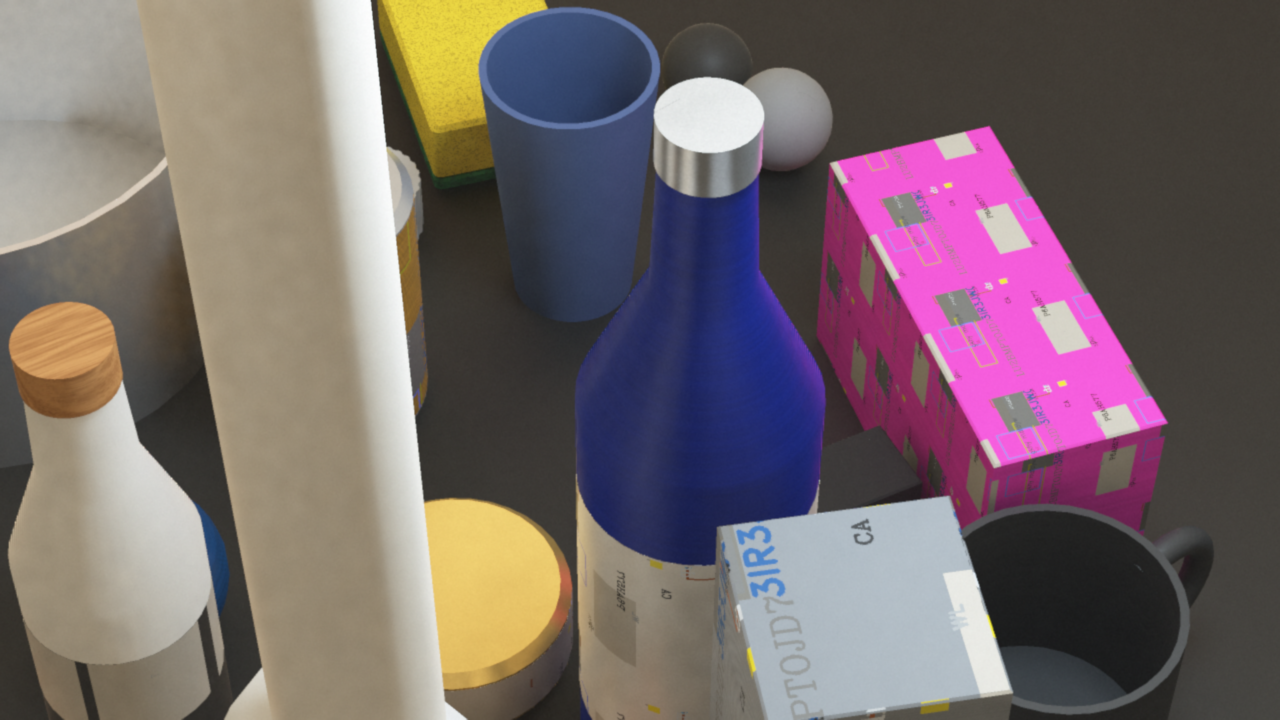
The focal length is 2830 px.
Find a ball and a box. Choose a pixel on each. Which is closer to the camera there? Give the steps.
Ball: pixel (791, 117), depth ≈ 115.7 cm
Box: pixel (979, 337), depth ≈ 99.4 cm
Compare the depths: 99.4 < 115.7
Answer: box
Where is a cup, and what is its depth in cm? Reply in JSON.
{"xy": [570, 167], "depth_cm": 105.5}
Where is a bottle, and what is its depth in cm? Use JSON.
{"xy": [106, 541], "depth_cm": 84.5}
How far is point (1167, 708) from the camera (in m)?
0.940
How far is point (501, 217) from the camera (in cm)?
116.9
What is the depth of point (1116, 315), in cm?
113.3
